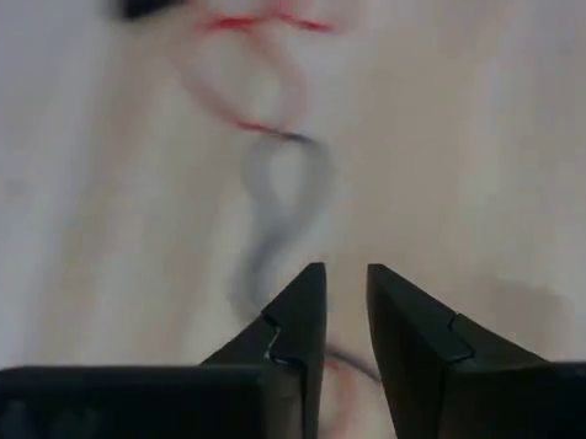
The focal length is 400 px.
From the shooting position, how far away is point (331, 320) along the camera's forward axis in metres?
0.153

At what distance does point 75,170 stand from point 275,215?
0.289 ft

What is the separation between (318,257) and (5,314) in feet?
0.427

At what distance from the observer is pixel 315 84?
0.166 metres

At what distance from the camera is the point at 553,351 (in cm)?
14.1

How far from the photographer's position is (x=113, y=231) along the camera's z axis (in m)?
0.169

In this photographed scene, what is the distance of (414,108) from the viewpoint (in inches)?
6.27

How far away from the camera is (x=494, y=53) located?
158mm

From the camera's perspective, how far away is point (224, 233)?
163mm

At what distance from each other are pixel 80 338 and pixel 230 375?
0.511 ft

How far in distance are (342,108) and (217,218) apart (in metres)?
0.068

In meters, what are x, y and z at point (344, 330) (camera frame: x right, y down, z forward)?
(0.020, 0.042, 0.152)

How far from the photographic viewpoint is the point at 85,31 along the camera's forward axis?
0.598 feet

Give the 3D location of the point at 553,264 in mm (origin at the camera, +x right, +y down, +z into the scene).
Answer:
(98, 17, 145)

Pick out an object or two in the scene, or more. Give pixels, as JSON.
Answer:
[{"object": "grey band", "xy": [276, 208]}]
